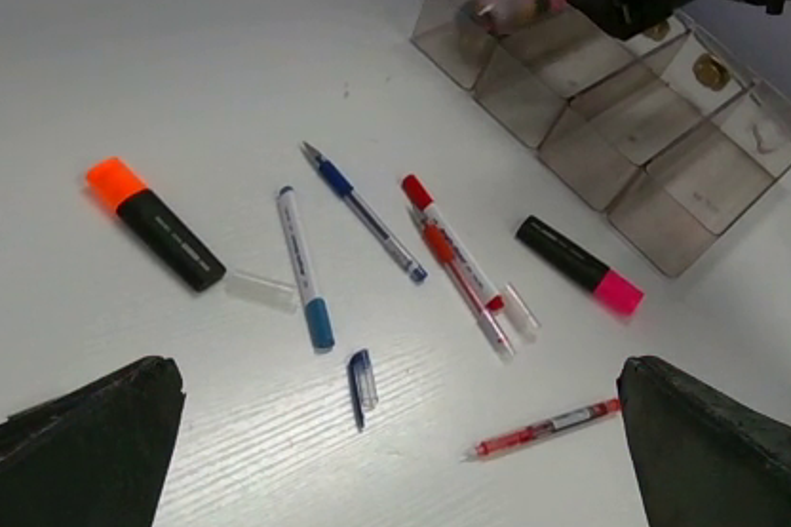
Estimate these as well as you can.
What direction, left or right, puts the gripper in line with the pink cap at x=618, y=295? Hmm, right.
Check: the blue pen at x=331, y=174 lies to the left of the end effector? Yes.
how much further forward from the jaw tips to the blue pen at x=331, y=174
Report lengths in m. About 0.313 meters.
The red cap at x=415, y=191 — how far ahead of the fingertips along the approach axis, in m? Something like 0.316 meters.
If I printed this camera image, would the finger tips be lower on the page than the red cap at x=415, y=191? Yes.
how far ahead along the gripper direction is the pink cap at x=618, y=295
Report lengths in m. 0.258 meters more.
